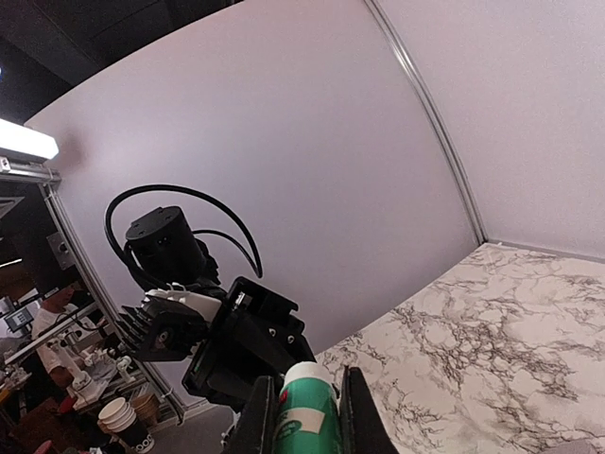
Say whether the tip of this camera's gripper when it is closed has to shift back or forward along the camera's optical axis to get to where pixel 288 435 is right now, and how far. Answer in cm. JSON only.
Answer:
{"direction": "back", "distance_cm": 3.1}

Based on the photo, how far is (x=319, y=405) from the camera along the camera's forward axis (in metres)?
0.075

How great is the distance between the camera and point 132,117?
2.371ft

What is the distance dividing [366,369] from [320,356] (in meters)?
0.166

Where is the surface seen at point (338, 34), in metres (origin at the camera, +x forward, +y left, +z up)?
(0.809, -0.125, 0.537)

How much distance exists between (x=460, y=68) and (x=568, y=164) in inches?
13.83

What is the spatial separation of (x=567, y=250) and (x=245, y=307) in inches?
29.95

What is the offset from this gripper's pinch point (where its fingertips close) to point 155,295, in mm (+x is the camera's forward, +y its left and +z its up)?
(85, 84, 10)

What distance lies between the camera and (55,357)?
1.066 metres

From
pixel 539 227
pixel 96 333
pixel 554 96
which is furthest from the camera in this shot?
pixel 96 333

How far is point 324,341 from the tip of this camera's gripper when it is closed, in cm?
80.3

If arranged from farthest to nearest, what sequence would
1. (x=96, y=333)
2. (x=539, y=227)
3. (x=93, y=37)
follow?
(x=93, y=37)
(x=96, y=333)
(x=539, y=227)

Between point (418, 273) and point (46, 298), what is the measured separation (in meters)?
1.080

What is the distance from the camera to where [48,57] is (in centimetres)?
204.2

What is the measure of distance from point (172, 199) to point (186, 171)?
7.5cm

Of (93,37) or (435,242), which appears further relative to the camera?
(93,37)

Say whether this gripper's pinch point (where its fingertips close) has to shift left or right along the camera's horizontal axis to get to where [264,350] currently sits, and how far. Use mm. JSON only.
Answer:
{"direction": "left", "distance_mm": 21}

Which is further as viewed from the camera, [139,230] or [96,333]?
[96,333]

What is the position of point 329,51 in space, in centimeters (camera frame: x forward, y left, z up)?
(80.6, -9.6, 47.5)

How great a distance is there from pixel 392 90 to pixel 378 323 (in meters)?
0.639

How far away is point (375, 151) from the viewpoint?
2.776 feet

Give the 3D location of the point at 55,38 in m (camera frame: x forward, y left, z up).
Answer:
(1.876, 1.977, 1.539)

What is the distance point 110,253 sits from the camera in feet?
2.396

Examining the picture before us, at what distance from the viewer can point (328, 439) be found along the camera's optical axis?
6.1cm

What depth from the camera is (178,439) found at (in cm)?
64.7

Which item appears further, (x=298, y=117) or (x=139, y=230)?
(x=298, y=117)

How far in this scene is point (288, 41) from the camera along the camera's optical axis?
0.784 m
